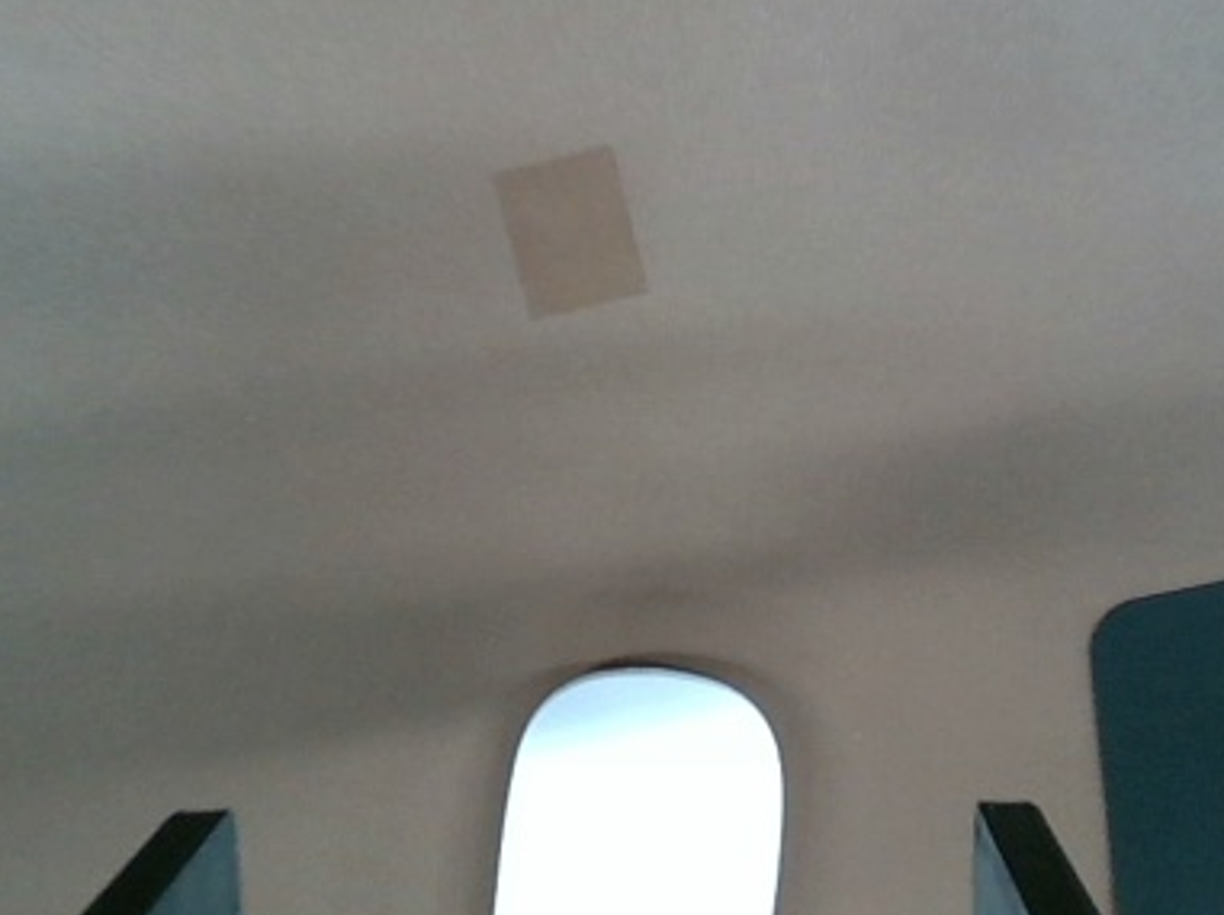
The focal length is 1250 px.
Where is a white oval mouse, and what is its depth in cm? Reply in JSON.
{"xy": [640, 820], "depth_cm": 26.4}
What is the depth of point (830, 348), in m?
0.26
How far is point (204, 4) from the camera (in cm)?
23.5
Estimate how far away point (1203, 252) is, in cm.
26.1
